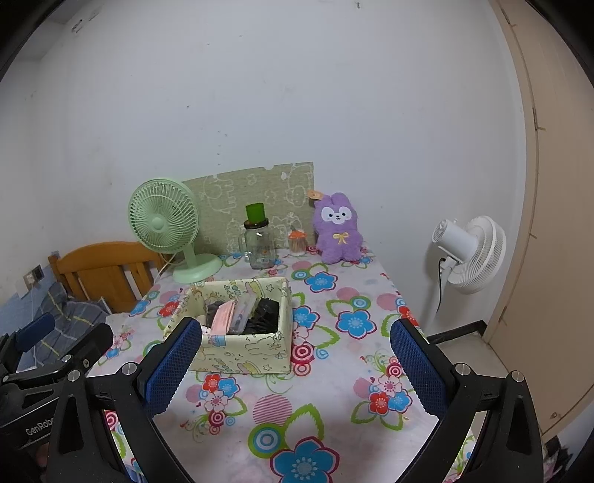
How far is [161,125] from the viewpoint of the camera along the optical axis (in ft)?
1.939

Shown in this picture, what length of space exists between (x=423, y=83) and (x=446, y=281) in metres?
0.728

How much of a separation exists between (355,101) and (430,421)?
81.3cm

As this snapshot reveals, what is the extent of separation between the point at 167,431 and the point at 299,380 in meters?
0.235

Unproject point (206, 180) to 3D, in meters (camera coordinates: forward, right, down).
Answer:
(0.693, -0.294, -0.245)

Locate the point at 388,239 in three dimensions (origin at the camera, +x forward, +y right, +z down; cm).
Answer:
(79.7, 34.6, -5.6)

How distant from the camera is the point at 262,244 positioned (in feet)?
2.116

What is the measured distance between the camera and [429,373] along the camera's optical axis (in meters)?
0.067

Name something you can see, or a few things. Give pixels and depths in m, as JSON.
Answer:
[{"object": "purple plush rabbit", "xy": [337, 229], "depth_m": 0.644}, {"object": "table", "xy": [334, 415], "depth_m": 0.259}]

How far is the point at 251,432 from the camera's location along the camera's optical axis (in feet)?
0.797

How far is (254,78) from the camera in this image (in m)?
0.551

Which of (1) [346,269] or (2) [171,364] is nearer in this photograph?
(2) [171,364]

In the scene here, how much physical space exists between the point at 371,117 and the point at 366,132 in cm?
5.9

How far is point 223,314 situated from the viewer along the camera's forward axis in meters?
0.374

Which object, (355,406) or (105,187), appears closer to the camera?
(355,406)

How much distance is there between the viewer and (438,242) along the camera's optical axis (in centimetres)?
64.7

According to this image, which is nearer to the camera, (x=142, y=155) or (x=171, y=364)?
(x=171, y=364)

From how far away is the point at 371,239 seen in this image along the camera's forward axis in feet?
2.614
